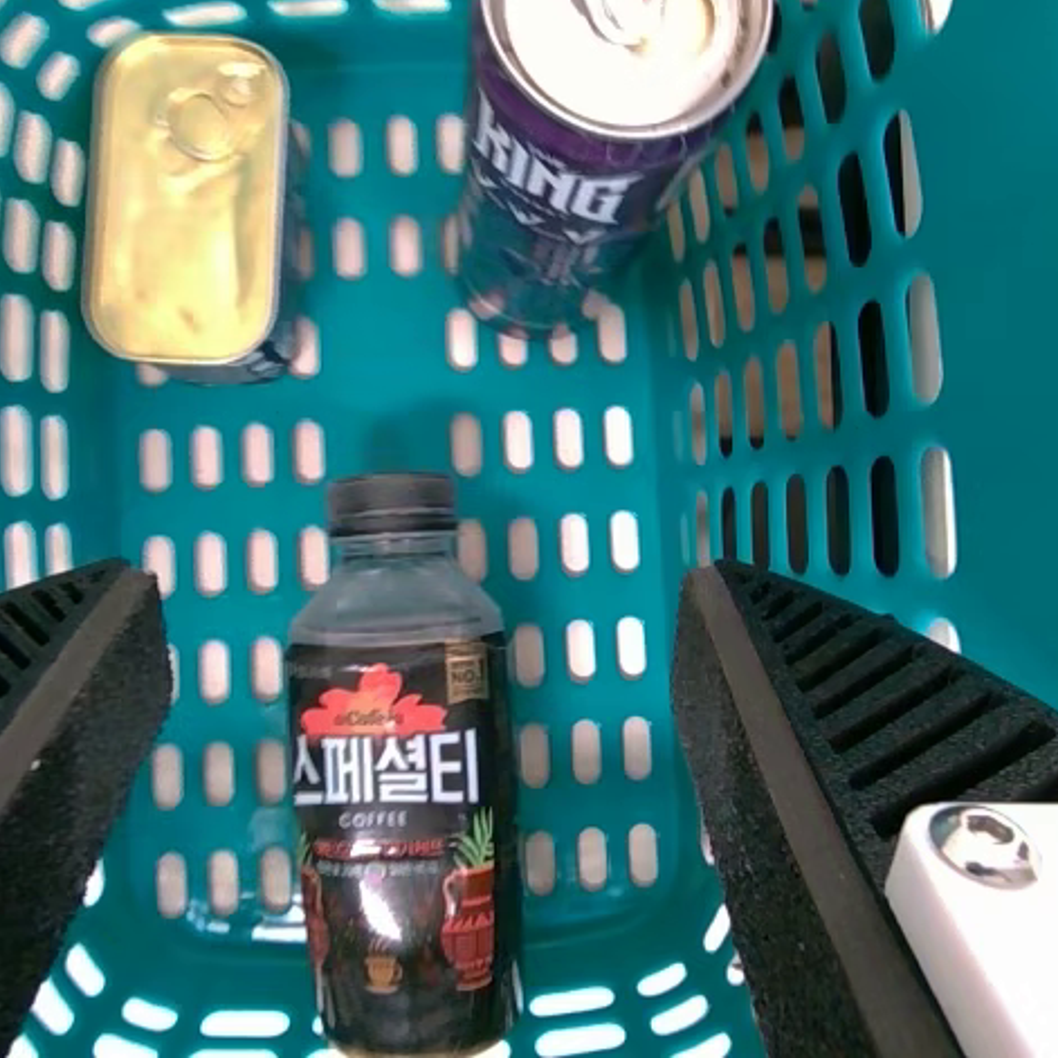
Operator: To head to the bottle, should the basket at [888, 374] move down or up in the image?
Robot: down
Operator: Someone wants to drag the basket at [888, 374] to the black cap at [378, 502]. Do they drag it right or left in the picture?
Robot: left
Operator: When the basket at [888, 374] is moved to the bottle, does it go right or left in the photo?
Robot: left
